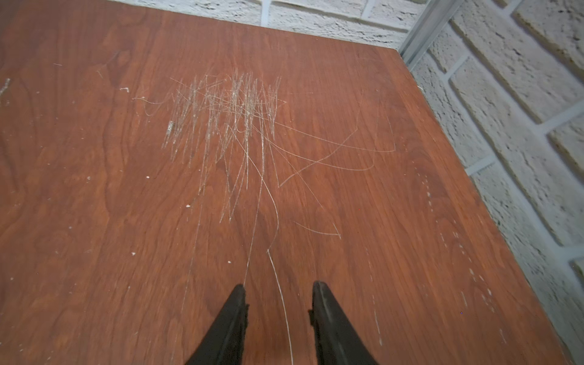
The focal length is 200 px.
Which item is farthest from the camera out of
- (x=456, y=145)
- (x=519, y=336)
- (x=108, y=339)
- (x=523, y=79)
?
(x=456, y=145)

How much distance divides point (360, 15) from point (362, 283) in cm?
39.6

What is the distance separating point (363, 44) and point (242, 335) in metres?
0.404

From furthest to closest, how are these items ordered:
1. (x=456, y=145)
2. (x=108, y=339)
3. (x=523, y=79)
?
1. (x=456, y=145)
2. (x=523, y=79)
3. (x=108, y=339)

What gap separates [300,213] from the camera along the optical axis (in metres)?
0.179

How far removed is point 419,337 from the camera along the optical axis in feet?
0.507

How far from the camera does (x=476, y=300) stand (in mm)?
177

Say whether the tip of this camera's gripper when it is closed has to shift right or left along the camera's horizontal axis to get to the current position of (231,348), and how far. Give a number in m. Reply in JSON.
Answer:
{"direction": "left", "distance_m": 0.017}

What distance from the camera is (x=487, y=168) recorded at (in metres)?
0.288

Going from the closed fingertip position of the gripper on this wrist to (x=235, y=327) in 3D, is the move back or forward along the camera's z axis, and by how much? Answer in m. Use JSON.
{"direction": "back", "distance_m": 0.024}

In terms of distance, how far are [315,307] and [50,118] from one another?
25.1 cm

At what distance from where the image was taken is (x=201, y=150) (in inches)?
7.40

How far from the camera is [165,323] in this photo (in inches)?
5.05

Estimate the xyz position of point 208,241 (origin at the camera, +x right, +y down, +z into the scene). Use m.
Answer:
(-0.056, 0.044, 0.154)

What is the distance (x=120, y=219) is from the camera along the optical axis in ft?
0.492

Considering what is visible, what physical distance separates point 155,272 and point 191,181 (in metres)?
0.067

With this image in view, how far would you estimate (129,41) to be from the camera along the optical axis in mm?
236

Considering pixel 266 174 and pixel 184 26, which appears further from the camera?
pixel 184 26

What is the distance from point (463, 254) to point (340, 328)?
0.203m

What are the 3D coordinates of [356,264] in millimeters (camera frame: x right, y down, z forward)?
(62, 65, 169)

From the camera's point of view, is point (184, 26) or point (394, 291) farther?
point (184, 26)

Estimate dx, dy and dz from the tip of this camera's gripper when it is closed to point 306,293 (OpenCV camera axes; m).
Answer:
(0.017, 0.028, 0.056)

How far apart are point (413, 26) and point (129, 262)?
1.728 feet

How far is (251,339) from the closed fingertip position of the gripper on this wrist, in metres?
0.064

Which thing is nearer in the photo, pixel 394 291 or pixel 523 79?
pixel 394 291

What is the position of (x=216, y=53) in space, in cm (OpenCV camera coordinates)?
(-8.3, -14.8, 25.7)

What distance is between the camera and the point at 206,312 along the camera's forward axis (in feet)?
0.442
